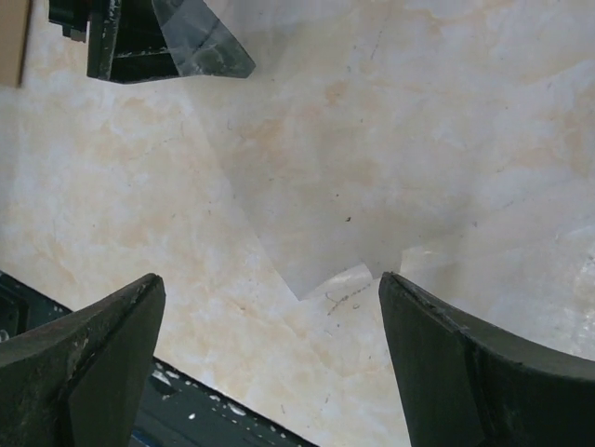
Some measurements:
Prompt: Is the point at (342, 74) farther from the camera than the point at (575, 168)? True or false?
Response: true

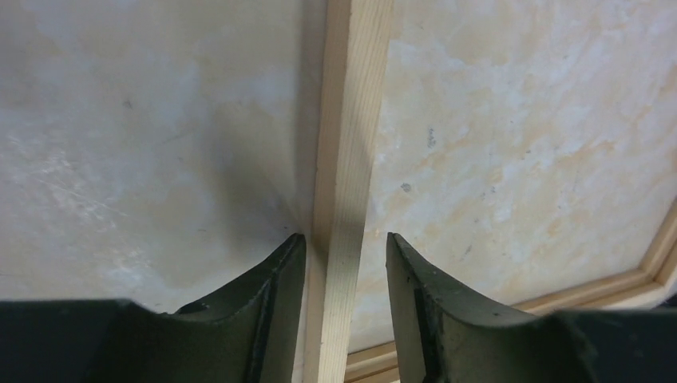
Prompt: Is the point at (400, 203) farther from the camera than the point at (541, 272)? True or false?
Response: false

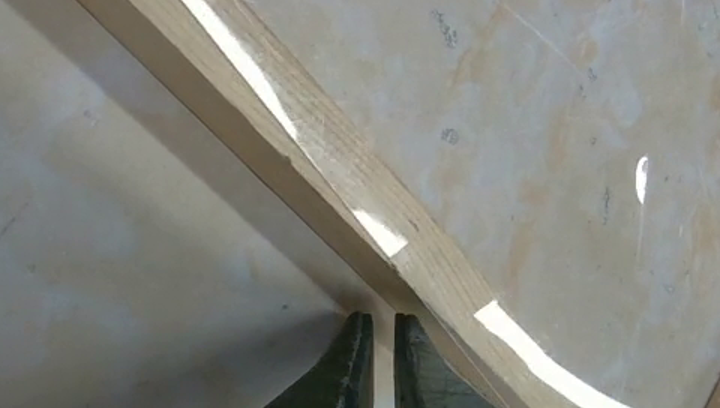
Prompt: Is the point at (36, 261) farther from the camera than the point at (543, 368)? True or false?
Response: false

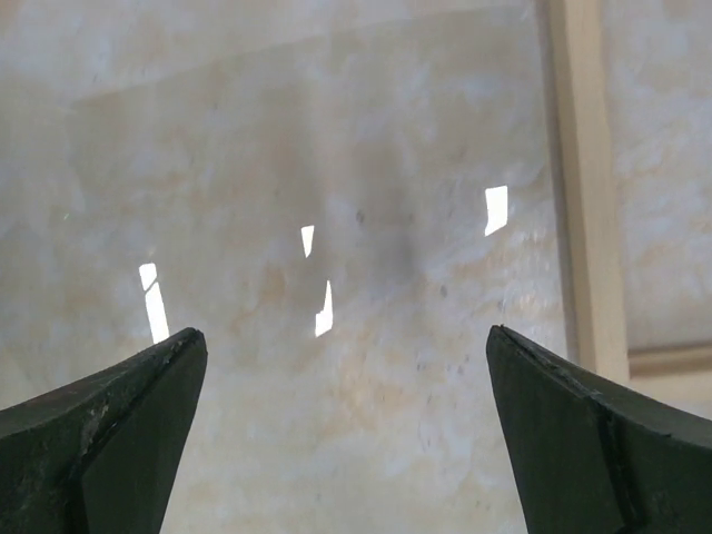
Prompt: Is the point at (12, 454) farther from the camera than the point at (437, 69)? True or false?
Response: false

